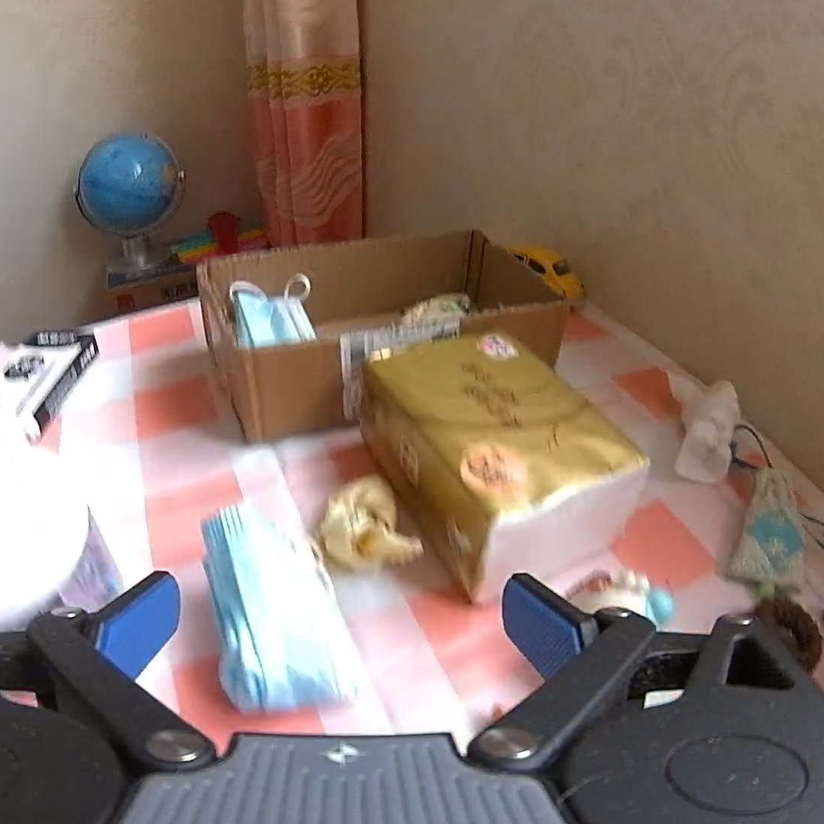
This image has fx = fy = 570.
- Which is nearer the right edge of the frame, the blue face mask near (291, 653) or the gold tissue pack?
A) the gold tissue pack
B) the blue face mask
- A
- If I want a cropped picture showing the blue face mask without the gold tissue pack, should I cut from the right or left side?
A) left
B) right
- B
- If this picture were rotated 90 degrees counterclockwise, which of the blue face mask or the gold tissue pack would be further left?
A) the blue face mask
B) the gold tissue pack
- B
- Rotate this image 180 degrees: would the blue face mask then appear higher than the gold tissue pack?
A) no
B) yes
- B
